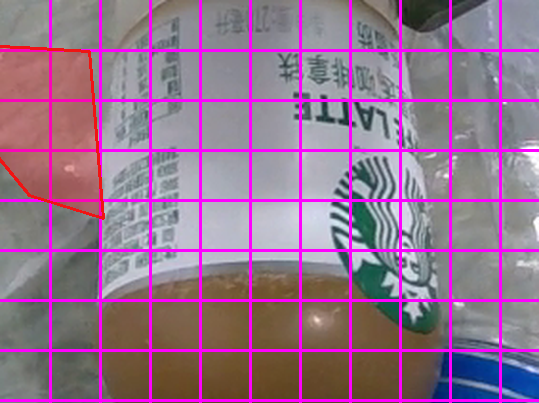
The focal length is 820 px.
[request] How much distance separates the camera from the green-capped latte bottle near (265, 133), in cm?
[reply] 11.3 centimeters
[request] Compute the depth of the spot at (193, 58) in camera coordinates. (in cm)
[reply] 12.0 centimeters
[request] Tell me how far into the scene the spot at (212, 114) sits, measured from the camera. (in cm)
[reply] 11.5 centimeters
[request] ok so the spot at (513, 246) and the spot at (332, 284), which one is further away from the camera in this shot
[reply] the spot at (513, 246)
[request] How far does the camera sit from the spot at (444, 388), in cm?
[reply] 13.3 centimeters
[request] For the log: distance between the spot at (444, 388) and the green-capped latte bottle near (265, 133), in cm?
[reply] 5.0 centimeters
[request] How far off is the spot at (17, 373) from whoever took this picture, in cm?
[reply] 15.0 centimeters
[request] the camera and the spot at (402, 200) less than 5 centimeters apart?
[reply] no
